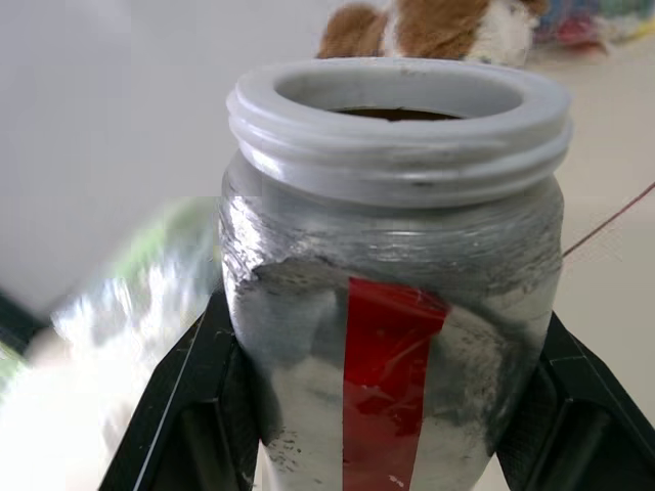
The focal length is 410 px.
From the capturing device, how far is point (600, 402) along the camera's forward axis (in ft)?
0.18

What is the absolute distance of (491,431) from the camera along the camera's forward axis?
6.5 centimetres

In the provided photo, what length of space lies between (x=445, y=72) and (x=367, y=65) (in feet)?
0.04

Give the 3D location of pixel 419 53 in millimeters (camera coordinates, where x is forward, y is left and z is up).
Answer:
(285, -65, 138)

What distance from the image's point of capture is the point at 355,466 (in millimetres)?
66

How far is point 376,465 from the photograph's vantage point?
65 millimetres

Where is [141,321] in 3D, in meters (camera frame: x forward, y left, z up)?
(0.235, 0.109, -0.043)

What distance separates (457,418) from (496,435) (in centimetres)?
1.3

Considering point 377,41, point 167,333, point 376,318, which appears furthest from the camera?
point 377,41

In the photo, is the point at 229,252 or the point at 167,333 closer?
the point at 229,252

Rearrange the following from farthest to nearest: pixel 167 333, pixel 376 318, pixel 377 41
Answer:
pixel 377 41, pixel 167 333, pixel 376 318

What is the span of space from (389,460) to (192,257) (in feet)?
0.65

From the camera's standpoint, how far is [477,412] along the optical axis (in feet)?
0.20

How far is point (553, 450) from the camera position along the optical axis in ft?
0.20

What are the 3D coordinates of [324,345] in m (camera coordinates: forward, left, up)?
(0.056, 0.000, -0.013)

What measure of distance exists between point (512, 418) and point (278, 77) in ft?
0.22

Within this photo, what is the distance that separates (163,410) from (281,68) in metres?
0.05

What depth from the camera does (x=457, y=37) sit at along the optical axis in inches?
10.55

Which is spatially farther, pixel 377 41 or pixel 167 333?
pixel 377 41

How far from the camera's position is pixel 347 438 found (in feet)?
0.20

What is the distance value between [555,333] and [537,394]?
1.1cm

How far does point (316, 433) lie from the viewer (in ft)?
0.21
